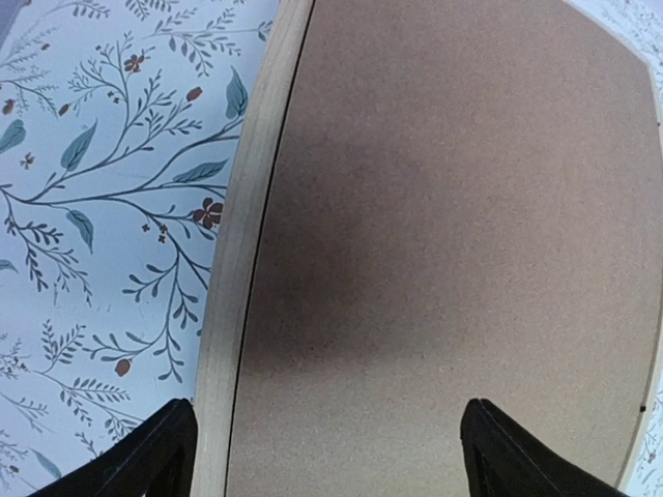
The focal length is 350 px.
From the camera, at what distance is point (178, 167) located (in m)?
0.17

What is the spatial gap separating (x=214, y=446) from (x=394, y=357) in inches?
4.03

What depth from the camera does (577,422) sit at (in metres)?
0.19

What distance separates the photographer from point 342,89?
17.0 centimetres

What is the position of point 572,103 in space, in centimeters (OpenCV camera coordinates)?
(17.6, -10.1, 19.9)

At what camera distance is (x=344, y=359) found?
0.543 ft

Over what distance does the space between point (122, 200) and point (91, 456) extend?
150 millimetres

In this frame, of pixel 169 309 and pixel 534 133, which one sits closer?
pixel 169 309

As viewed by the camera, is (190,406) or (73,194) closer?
(190,406)

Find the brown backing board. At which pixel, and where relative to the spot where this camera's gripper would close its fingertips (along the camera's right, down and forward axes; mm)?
[444,238], offset (60, -54, 82)

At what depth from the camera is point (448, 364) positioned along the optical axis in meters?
0.17

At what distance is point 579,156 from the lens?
0.645 ft

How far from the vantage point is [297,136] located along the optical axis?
0.17 m

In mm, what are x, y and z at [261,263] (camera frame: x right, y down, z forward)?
(-31, 9, 161)

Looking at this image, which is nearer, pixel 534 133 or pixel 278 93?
pixel 278 93

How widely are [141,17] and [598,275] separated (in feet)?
1.15

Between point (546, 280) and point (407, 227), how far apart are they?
9.9cm

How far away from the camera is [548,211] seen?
0.619 ft
